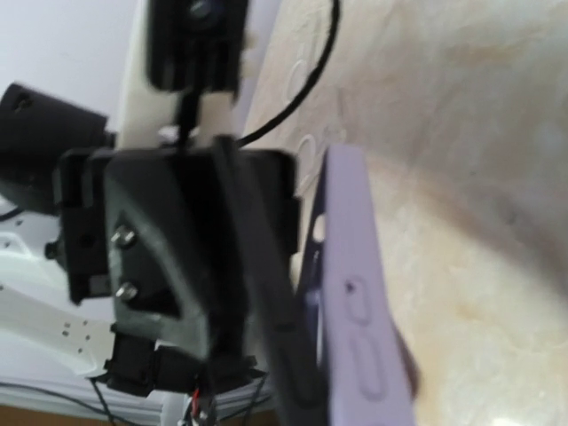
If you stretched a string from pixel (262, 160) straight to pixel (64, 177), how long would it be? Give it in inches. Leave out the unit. 3
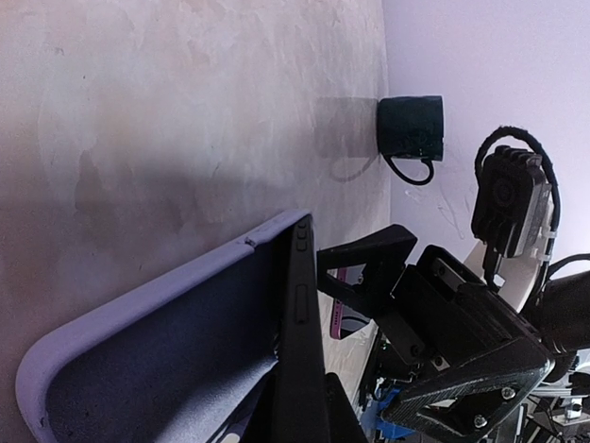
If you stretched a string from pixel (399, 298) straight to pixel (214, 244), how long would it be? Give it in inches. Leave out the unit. 6
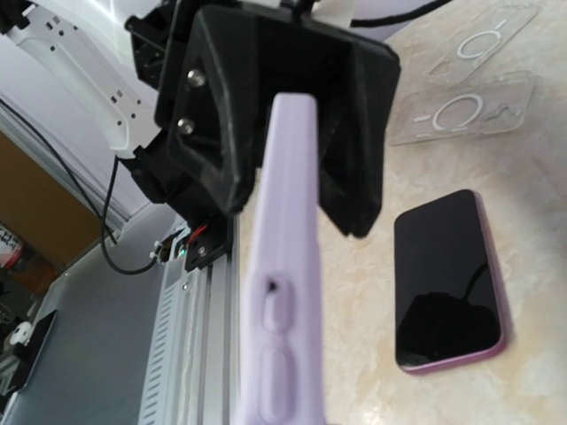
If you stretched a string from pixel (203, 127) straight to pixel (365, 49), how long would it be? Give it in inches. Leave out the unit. 3
